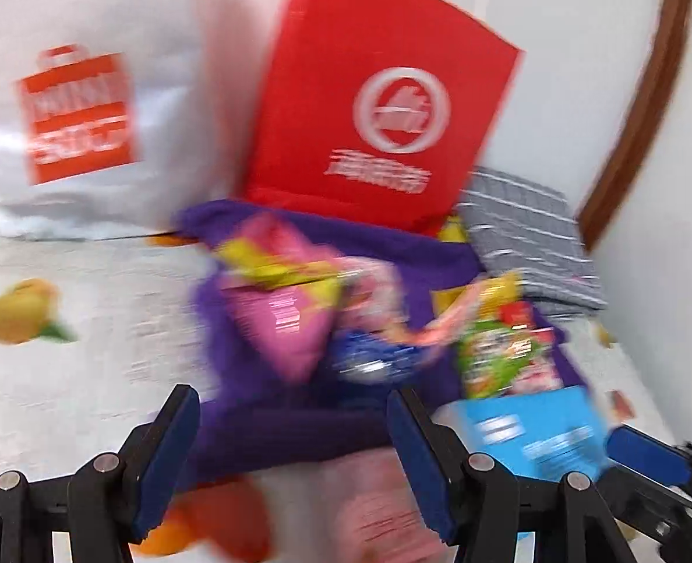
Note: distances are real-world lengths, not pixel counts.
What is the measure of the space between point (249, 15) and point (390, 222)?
10.61 inches

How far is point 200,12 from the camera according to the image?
0.591 feet

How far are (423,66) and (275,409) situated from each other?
0.965 feet

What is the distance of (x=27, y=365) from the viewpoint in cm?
14.7

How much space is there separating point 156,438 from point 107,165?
0.225m

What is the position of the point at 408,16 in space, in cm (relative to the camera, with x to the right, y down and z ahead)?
(6.1, -22.1, 23.8)

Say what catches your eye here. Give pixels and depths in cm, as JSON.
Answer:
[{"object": "pink packet", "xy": [282, 326], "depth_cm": 19.3}, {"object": "dark blue packet", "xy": [370, 357], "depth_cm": 22.2}, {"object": "white plastic bag", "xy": [78, 87], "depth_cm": 16.8}]

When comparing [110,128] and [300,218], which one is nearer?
[110,128]

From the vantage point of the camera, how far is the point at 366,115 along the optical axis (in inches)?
11.48

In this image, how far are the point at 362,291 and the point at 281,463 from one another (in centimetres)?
11.3

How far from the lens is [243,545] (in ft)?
0.439

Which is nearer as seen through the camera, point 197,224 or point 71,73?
point 71,73

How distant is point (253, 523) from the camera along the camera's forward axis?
145 millimetres

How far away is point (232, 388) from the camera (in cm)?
16.2

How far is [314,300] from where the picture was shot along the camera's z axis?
20.1 cm

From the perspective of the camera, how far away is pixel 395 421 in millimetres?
106

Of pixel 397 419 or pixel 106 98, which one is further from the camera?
pixel 106 98

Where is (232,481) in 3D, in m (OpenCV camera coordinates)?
(-0.056, 0.104, 0.158)
